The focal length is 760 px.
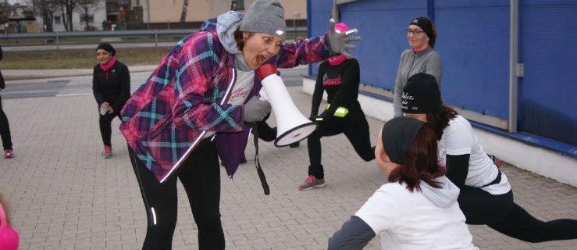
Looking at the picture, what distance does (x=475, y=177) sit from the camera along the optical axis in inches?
173

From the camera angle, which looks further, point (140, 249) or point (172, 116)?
point (140, 249)

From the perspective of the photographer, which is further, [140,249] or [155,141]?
[140,249]

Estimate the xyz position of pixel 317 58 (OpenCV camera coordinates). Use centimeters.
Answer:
(17, -38, 444)

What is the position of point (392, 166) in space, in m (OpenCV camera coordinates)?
(0.40, 0.16, 2.94)

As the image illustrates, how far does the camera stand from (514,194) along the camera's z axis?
7.26 meters

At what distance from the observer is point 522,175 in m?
7.96

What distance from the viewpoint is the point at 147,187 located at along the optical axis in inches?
164

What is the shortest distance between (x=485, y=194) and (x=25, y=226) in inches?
168

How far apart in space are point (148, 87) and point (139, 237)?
8.70ft

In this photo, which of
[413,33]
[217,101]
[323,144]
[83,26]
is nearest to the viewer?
[217,101]

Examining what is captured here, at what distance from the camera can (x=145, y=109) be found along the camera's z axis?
3980mm

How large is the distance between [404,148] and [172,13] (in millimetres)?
53502

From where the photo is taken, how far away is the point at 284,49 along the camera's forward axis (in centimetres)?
438

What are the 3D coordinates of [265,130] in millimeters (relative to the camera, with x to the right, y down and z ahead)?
(-204, 44, 6645)

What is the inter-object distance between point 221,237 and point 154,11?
2057 inches

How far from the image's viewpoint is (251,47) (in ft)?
12.6

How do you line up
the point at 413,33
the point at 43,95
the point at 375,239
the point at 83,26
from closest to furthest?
the point at 375,239, the point at 413,33, the point at 43,95, the point at 83,26

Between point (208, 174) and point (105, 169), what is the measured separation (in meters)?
5.55

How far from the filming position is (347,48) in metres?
4.37

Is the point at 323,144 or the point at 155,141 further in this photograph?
the point at 323,144

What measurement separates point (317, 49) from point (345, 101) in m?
3.20

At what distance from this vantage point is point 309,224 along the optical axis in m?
6.49
